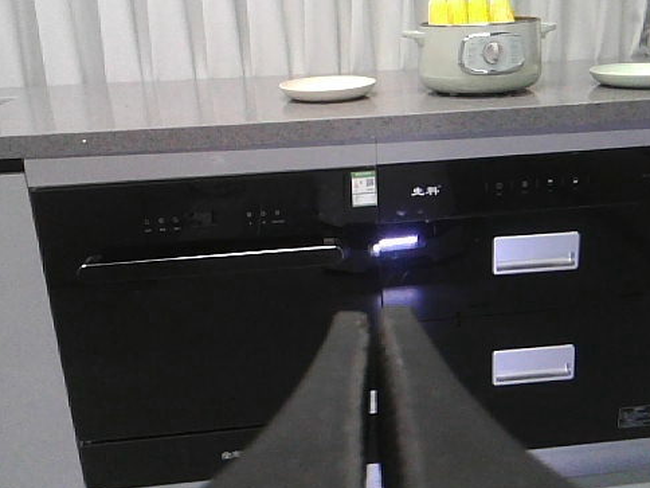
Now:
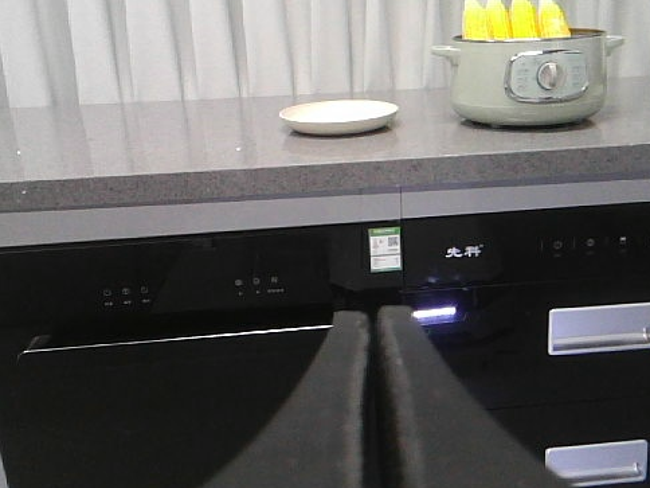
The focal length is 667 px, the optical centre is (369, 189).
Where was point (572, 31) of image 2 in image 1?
[516, 18]
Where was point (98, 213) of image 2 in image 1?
[140, 158]
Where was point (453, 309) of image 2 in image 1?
[415, 238]
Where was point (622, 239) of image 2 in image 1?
[549, 181]
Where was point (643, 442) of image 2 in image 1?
[571, 347]
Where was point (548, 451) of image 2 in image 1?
[495, 352]
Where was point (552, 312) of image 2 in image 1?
[496, 240]
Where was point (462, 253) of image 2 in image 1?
[424, 192]
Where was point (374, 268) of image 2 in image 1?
[355, 203]
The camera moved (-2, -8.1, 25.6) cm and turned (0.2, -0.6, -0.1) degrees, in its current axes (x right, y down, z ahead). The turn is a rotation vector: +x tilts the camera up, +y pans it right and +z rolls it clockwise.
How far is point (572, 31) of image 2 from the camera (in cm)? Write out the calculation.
In image 1: (516, 18)
Lens distortion: small
Without the rotation = (516, 18) rotated by (-0.2, 0.6, 0.1) degrees = (524, 20)
Shift in x = 524 - 572 = -48 px
Pixels from centre = 524 - 369 = 155 px
Depth = (focal length * move right - pixels from centre * move ahead) / shift = (667 * (-2) - 155 * 25.6) / (-48) = (-1334 - 3968) / (-48) = -5302 / (-48) = 110.5 cm
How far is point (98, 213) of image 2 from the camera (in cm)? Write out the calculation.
In image 1: (140, 158)
Lens distortion: small
Without the rotation = (140, 158) rotated by (-0.2, 0.6, 0.1) degrees = (148, 160)
Shift in y = 160 - 213 = -53 px
Pixels from centre = 160 - 189 = -29 px
Depth = (focal length * move down - pixels from centre * move ahead) / shift = (667 * (-8.1) - (-29) * 25.6) / (-53) = (-5402.7 - (-742.4)) / (-53) = -4660.3 / (-53) = 87.9 cm
